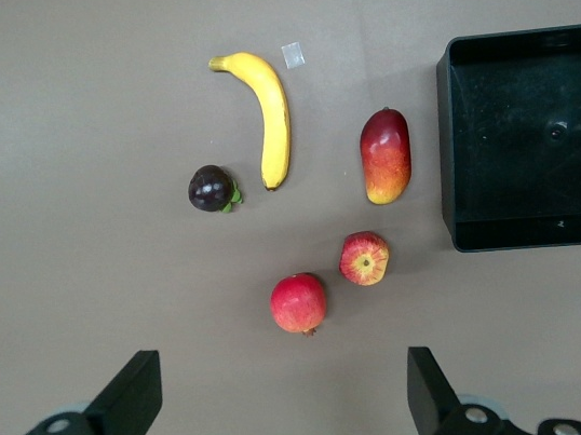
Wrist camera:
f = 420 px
[request] From the camera's view, which of left or right makes the statement 'the banana at (x=246, y=66) lies to the ___ of the apple at (x=364, y=260)' untrue?
[reply] Right
[request] Taking the top-left corner as the origin, which would have the maximum y pixel coordinate, the banana at (x=246, y=66) or the apple at (x=364, y=260)?
[reply] The apple
[request] Rejecting the object shown higher in the frame, which of the apple at (x=364, y=260) or the banana at (x=246, y=66) would be chosen?
[reply] The apple
